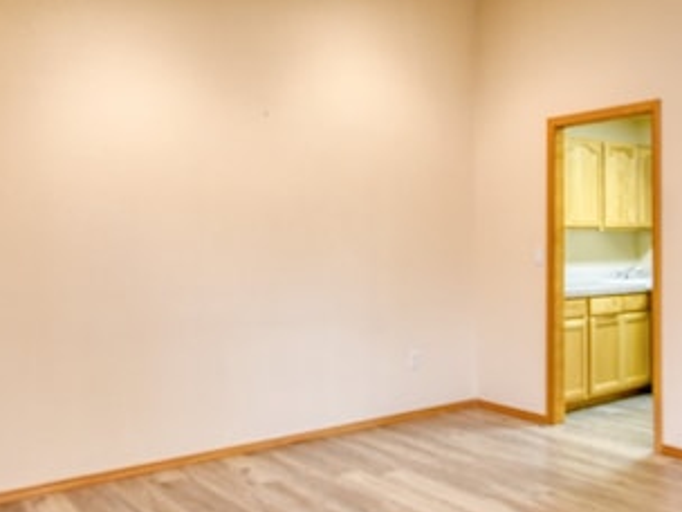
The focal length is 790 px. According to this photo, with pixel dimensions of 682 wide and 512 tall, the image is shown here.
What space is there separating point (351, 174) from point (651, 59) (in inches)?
77.8

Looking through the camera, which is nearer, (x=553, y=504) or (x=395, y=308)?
(x=553, y=504)

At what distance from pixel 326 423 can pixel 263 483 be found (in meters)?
0.93

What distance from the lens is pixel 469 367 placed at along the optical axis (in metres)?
5.71

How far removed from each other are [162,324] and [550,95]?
2.80 metres

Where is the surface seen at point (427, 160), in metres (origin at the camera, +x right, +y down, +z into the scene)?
(0.61, -0.67, 5.44)

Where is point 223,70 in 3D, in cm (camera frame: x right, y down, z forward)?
(-68, -109, 469)

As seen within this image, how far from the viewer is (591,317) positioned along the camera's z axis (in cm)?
550

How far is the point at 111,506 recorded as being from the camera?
157 inches

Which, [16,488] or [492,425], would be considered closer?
[16,488]

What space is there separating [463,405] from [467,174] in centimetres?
167

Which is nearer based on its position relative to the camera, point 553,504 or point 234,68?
point 553,504

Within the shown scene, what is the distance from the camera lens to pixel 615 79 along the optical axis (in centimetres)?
459

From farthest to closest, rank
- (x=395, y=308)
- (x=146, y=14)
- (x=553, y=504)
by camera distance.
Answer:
1. (x=395, y=308)
2. (x=146, y=14)
3. (x=553, y=504)

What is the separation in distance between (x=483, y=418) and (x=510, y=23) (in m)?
2.73

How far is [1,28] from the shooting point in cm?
409

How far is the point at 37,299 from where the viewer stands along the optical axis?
420cm

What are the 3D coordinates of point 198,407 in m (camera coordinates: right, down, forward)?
(-0.80, 0.86, 4.66)

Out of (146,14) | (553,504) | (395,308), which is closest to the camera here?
(553,504)

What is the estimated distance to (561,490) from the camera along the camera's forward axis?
12.8 feet

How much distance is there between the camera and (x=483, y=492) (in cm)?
392

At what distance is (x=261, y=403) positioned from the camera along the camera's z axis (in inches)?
191

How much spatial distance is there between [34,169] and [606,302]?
3860 mm
